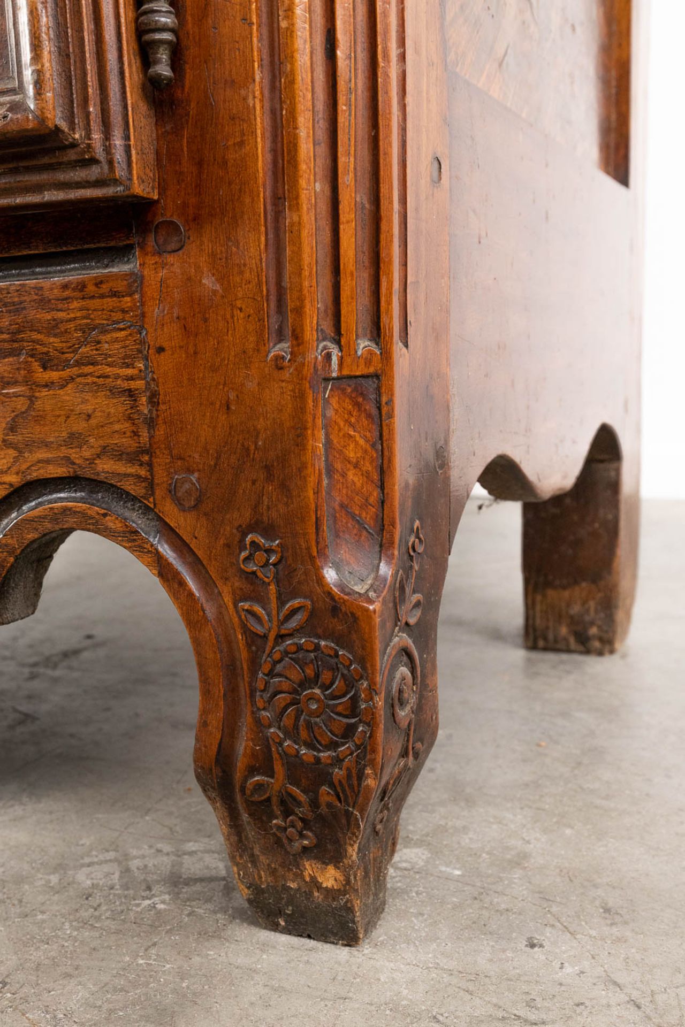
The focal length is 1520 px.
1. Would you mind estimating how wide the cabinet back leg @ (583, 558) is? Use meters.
0.09
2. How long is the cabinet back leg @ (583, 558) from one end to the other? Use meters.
0.18
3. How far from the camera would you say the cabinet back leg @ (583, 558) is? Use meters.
1.21
